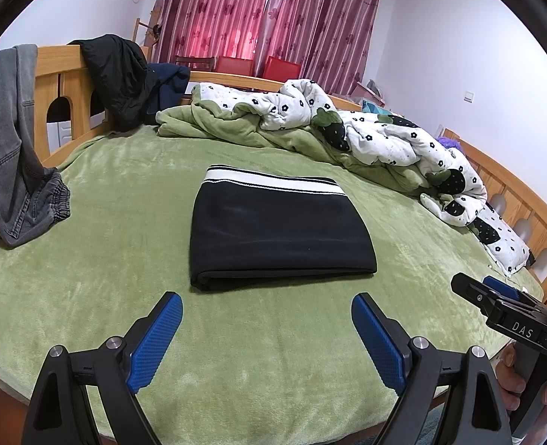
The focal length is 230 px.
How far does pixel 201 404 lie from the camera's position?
0.177 meters

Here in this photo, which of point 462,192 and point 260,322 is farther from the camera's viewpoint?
point 462,192

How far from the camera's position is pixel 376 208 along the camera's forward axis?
673mm

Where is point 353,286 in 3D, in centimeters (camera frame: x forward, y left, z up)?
(37.9, -14.1, -11.1)

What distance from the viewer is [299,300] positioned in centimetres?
32.9

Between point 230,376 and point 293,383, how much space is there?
0.074 metres

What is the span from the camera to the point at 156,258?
1.071 feet

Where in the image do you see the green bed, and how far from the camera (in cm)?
[121, 211], 39.6 cm

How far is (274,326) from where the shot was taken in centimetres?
28.4

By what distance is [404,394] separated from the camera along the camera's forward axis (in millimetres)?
47

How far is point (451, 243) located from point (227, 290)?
752mm

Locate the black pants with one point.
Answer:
[282,234]

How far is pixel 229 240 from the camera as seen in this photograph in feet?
1.142

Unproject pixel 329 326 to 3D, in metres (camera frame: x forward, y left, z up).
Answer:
(0.301, -0.081, -0.148)

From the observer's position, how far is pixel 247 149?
2.657 feet

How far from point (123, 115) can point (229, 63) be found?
1.680 m

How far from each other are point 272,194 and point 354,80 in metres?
2.575

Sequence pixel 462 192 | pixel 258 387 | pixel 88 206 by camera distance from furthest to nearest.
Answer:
pixel 462 192
pixel 88 206
pixel 258 387

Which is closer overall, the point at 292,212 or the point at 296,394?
the point at 296,394
